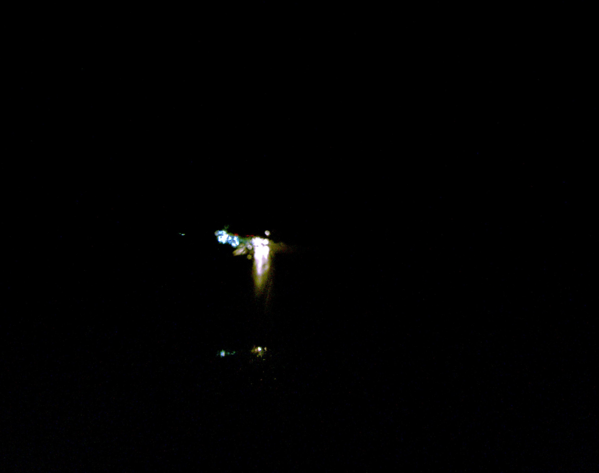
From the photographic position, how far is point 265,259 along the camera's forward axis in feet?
54.3

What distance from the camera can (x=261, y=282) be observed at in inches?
317

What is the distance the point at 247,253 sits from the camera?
2121cm

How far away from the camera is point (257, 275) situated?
9.74 m

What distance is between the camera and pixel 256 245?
1362 inches

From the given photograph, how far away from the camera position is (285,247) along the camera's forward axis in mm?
30053

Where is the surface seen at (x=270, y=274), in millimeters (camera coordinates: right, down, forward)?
(-1381, 1638, 9637)

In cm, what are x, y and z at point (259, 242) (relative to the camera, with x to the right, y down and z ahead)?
(-647, 55, 3340)

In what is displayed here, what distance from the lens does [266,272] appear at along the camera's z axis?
10.4 meters

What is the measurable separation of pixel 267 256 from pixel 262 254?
8.00 feet

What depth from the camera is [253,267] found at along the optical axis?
41.5ft

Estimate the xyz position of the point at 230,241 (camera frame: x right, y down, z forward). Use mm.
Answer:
(-15651, 696, 47038)

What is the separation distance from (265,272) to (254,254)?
1184 cm

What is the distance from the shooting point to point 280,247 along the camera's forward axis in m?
30.3
